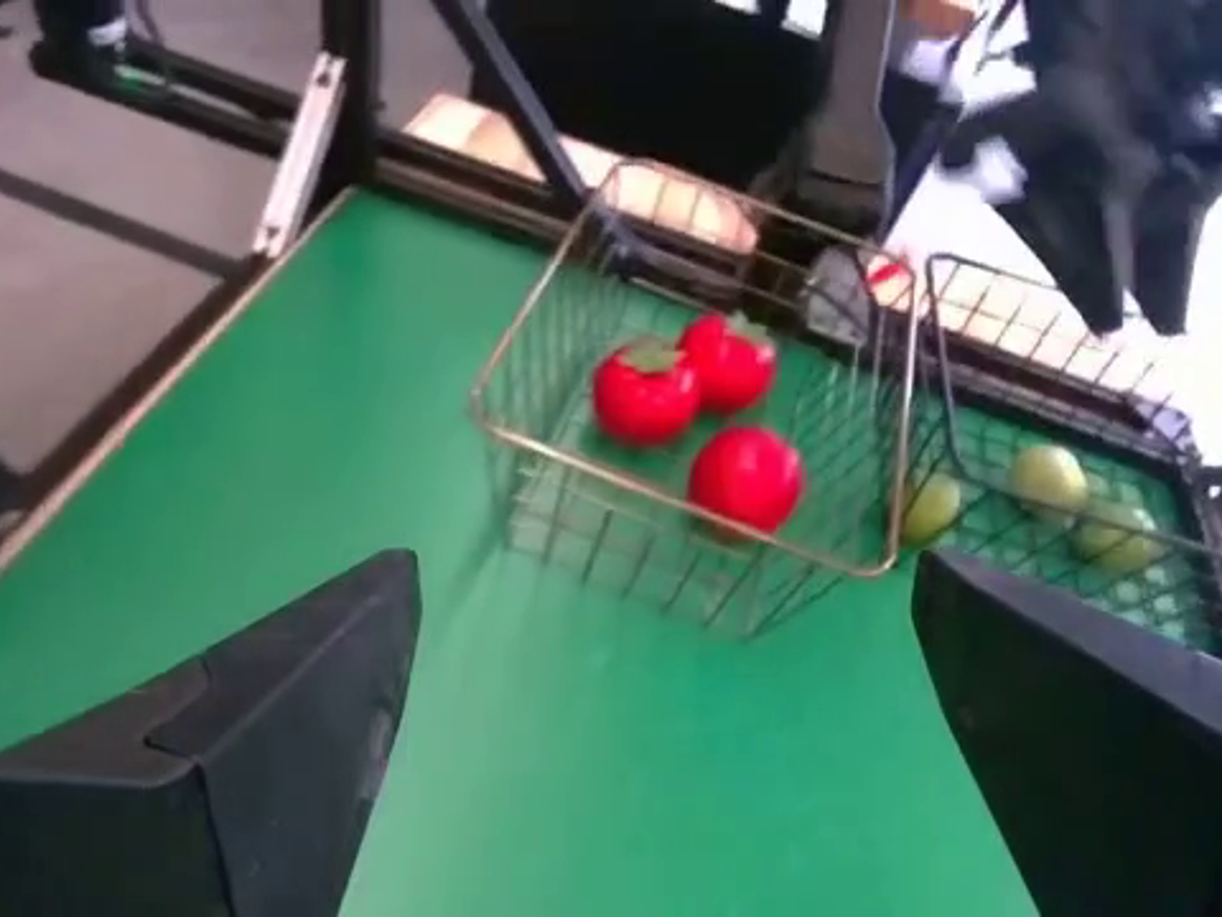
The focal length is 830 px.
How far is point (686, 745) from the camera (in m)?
0.47
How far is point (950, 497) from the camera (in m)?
0.57
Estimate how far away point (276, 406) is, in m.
0.57
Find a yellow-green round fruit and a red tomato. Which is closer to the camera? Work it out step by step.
Yellow-green round fruit: at (1108, 538), depth ≈ 62.1 cm
Red tomato: at (747, 467), depth ≈ 52.9 cm
Comparison: 52.9 < 62.1
Closer to the camera: red tomato
